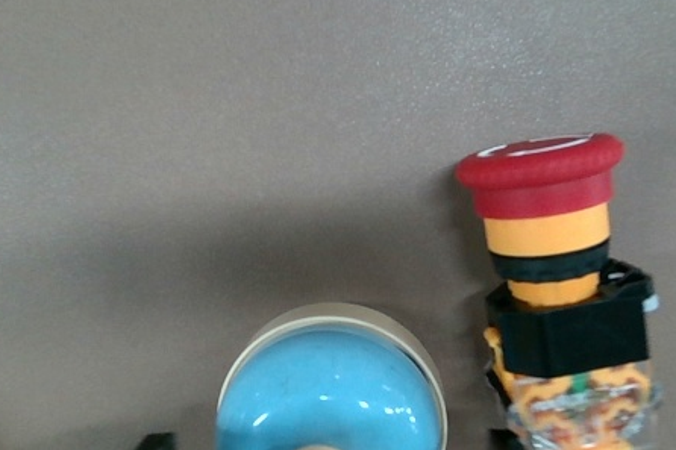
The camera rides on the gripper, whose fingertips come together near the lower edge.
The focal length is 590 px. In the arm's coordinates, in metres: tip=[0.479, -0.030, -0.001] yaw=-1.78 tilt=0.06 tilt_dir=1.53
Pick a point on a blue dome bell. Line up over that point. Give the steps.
Blue dome bell: at (332, 428)
Going straight down, the gripper lands at: (331, 447)
Error right in the image ≈ 0.005 m
Error up in the image ≈ 0.019 m
Image right, in the arm's axes = (cos(yaw), sin(yaw)) = (cos(-1.78), sin(-1.78)) = (-0.208, -0.978)
Image up, in the arm's axes = (-sin(yaw), cos(yaw)) = (0.978, -0.208)
Move = error right × image right + error up × image up = 0.005 × (-0.208, -0.978) + 0.019 × (0.978, -0.208) = (0.018, -0.009) m
New position = tip + move = (0.479, -0.030) + (0.018, -0.009) = (0.497, -0.039) m
Distance to move = √(0.018² + (-0.009)²) = 0.02012 m
Lined up before moving (within 0.02 m)? 0.02012 ≥ 0.02, so no
